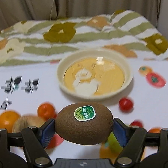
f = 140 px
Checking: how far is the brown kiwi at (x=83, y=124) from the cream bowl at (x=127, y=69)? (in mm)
Roughly 274 mm
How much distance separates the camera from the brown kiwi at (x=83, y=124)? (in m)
Roughly 0.118 m
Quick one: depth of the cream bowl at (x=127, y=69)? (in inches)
Roughly 13.9 in
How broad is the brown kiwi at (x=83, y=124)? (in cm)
Roughly 5.3 cm
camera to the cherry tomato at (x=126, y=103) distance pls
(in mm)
Roughly 281 mm
